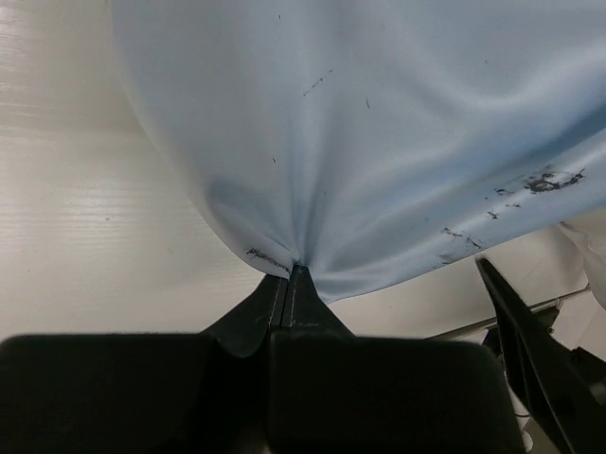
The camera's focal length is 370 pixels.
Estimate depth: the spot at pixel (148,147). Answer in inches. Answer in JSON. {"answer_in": 7.1}
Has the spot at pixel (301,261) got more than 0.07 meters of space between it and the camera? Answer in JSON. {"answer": true}
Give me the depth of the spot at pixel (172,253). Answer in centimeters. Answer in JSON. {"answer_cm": 21.3}
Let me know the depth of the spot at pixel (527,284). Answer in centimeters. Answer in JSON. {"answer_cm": 49.5}
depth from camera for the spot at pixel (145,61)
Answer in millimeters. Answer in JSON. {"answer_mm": 163}
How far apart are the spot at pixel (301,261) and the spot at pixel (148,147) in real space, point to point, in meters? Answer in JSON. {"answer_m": 0.098}
